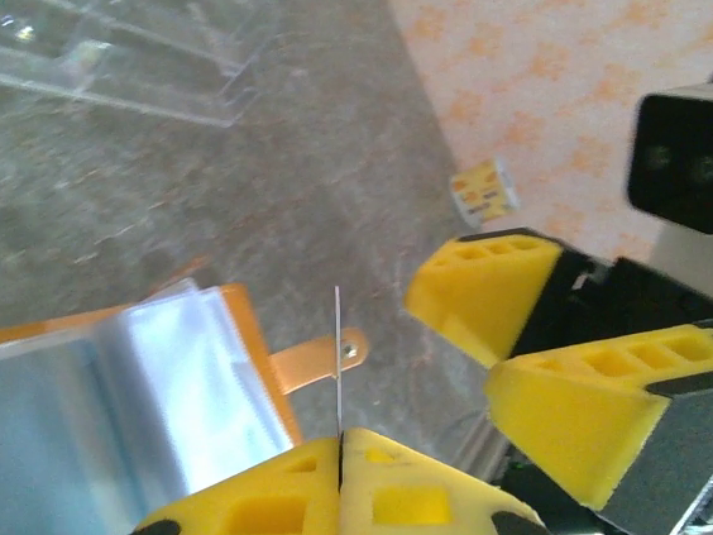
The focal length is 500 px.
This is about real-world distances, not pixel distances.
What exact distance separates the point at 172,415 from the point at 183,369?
0.064ft

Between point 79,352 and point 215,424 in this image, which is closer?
point 79,352

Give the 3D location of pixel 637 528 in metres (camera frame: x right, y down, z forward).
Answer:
(0.072, 0.067, 0.127)

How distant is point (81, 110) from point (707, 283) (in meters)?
0.26

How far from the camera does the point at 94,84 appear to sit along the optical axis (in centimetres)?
22.4

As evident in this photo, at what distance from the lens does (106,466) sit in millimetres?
165

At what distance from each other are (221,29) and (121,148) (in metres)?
0.10

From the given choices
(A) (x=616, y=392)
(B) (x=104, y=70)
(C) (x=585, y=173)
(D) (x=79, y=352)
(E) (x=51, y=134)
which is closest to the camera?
(A) (x=616, y=392)

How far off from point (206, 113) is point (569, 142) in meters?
0.55

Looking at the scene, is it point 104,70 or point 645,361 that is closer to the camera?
point 645,361

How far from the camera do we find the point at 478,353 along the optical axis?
7.78 inches

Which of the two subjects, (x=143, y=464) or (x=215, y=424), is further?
(x=215, y=424)

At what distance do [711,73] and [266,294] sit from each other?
0.63m

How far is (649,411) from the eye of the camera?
0.365ft

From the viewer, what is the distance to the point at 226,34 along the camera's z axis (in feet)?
0.93

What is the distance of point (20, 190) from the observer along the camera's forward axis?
180 mm

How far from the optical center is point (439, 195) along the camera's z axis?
59.4 centimetres

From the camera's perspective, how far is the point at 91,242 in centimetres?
19.6

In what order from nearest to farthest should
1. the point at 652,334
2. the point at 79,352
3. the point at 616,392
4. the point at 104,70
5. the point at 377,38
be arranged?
the point at 616,392, the point at 652,334, the point at 79,352, the point at 104,70, the point at 377,38

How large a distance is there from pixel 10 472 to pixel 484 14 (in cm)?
76.8

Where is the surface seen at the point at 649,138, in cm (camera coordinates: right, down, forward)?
(10.1, -4.5, 17.4)

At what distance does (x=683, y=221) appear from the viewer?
0.17 metres

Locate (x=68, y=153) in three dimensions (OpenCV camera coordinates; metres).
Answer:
(-0.119, -0.047, 0.202)
